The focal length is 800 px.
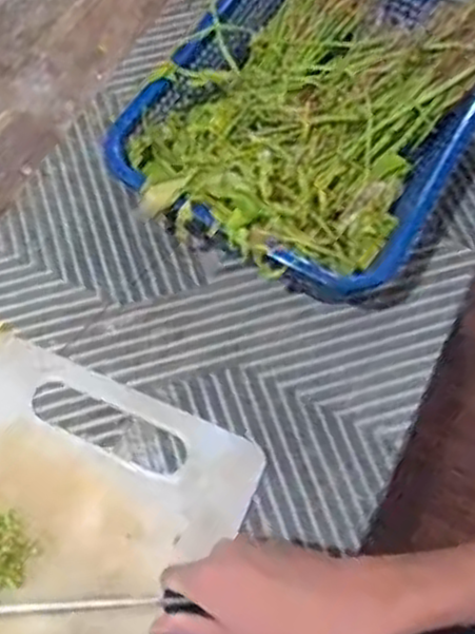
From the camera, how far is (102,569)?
1.919 feet

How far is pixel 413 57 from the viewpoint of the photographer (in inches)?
29.00

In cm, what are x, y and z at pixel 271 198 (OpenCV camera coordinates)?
(2.7, -9.6, 64.0)

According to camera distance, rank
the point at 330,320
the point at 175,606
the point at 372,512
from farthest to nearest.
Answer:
the point at 330,320 > the point at 372,512 > the point at 175,606

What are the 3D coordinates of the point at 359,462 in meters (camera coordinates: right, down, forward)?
(0.093, 0.112, 0.636)

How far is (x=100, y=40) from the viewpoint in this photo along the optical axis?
80.1 centimetres

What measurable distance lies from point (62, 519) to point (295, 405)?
20.4 cm

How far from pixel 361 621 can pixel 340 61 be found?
492 millimetres

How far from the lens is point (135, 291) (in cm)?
68.9

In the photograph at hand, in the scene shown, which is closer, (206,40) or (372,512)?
(372,512)

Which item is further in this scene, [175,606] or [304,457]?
[304,457]

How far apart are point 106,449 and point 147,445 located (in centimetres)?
3.3

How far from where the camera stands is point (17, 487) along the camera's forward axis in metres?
0.605

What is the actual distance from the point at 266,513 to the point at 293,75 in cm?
39.1

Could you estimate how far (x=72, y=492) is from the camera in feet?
2.002

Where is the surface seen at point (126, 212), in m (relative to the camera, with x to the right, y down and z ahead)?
(-0.102, -0.096, 0.720)

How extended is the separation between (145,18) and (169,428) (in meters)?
0.453

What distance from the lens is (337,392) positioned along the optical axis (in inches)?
26.30

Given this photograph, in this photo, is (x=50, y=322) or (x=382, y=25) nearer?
(x=50, y=322)

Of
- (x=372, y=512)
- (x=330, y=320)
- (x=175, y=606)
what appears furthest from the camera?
(x=330, y=320)

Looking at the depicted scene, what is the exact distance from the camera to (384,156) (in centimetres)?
71.3

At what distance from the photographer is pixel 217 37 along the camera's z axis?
70.8cm

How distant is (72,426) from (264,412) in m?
0.155
